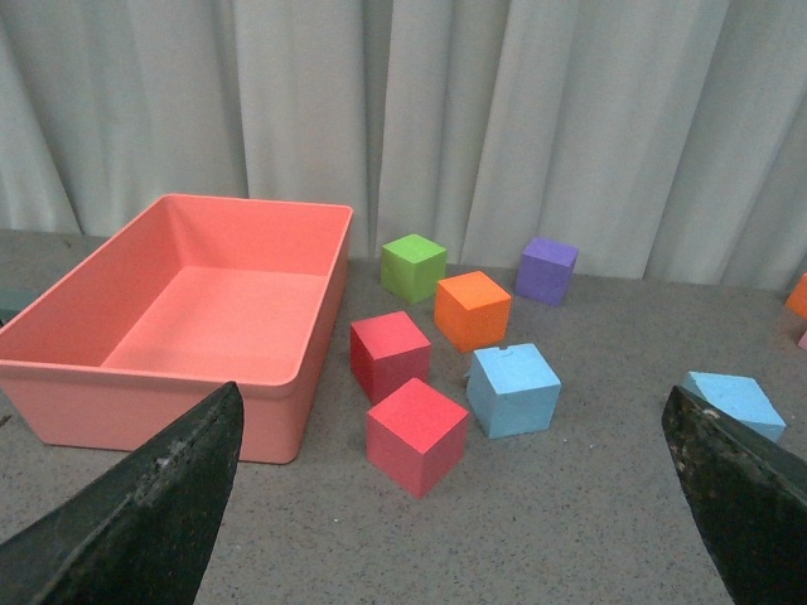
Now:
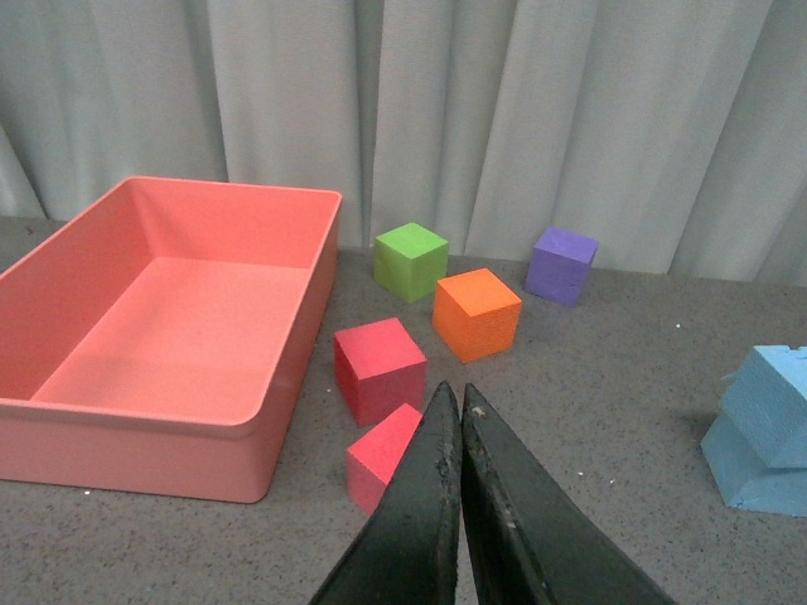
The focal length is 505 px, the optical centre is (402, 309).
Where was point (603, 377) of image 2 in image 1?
[584, 363]
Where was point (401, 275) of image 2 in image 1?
[405, 279]
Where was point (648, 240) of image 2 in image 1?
[624, 247]
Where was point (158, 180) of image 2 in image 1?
[189, 198]
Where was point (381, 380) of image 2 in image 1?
[393, 360]
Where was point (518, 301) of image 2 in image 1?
[509, 298]
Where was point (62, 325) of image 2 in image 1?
[111, 321]
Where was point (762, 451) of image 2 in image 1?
hidden
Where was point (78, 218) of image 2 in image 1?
[123, 231]
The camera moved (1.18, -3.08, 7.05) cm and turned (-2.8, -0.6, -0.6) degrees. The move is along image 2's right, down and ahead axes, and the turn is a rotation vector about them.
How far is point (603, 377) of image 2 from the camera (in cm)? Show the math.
Same point in image 1: (584, 363)
Lens distortion: small
Without the rotation = (584, 363) rotated by (2.8, 0.6, 0.6) degrees = (589, 340)
Disparity in y = 340 - 377 = -37 px
Pixels from centre = 340 - 309 = 31 px
Depth = (focal length * move down - pixels from centre * move ahead) / disparity = (505 * (-3.08) - 31 * 7.05) / (-37) = (-1555.4 - 218.55) / (-37) = -1773.95 / (-37) = 47.9 cm
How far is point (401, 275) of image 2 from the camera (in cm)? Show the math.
Same point in image 1: (405, 279)
Lens distortion: small
Without the rotation = (405, 279) rotated by (2.8, 0.6, 0.6) degrees = (411, 254)
Disparity in y = 254 - 275 = -21 px
Pixels from centre = 254 - 309 = -55 px
Depth = (focal length * move down - pixels from centre * move ahead) / disparity = (505 * (-3.08) - (-55) * 7.05) / (-21) = (-1555.4 - (-387.75)) / (-21) = -1167.65 / (-21) = 55.6 cm
